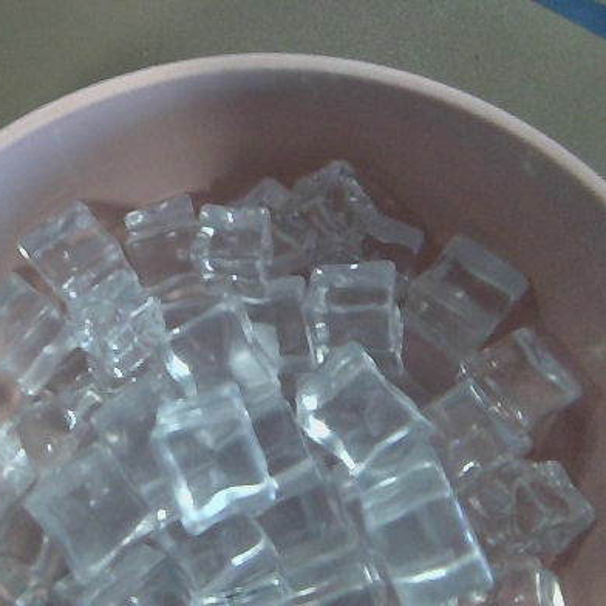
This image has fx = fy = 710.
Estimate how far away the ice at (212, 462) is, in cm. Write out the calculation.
Real size ≈ 2.8 cm
Opposite edges: (187, 398), (232, 513)
Apparent size = √((232 − 187)² + (513 − 398)²) = 123 px
Distance = focal length × real size / apparent size = 710 × 2.8 / 123 = 16.2 cm
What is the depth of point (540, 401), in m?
0.185
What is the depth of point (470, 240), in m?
0.190
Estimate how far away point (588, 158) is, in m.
0.243
